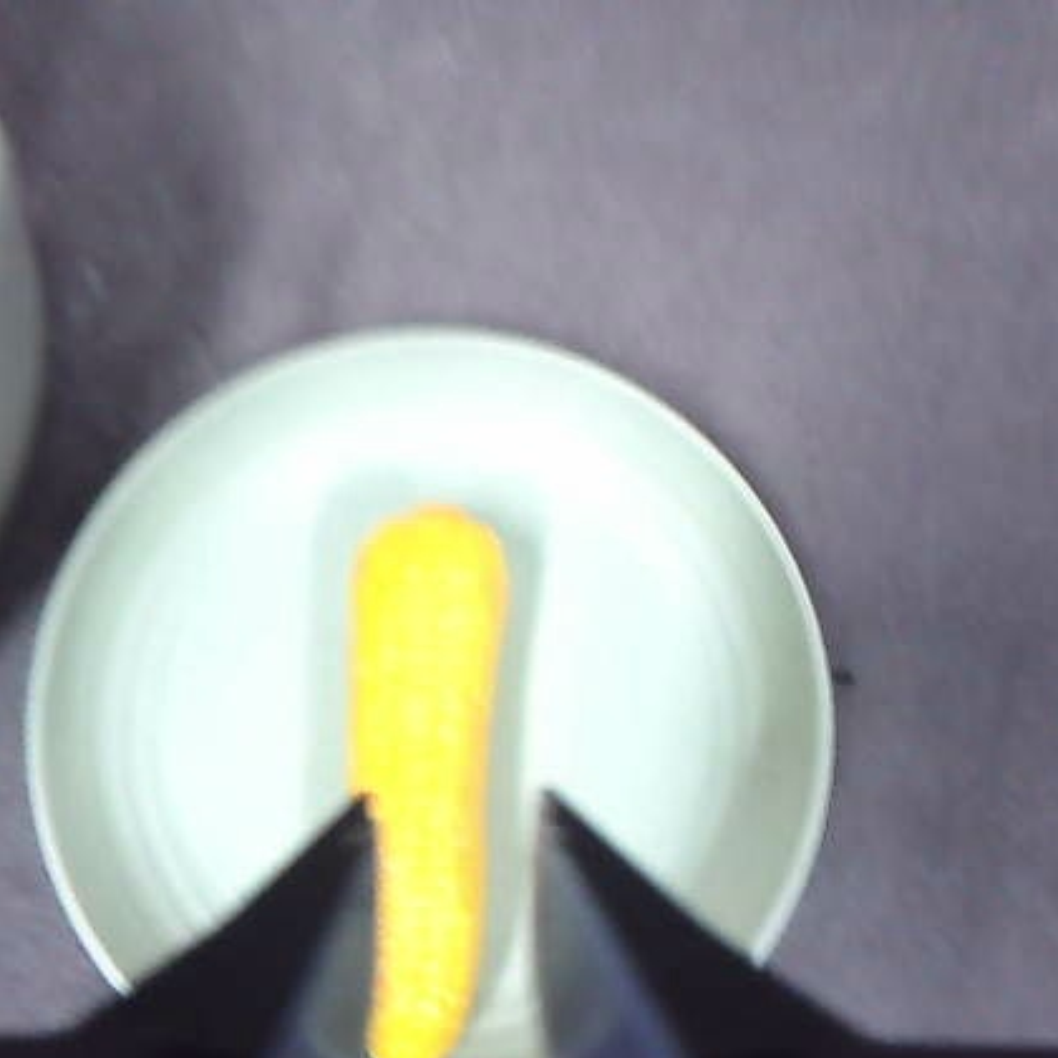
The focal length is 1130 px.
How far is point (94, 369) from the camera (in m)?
0.350
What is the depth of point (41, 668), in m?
0.294
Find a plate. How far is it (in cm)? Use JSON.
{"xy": [666, 673], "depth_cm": 30.7}
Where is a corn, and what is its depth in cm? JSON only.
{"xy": [429, 578], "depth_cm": 28.0}
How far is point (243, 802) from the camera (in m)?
0.304
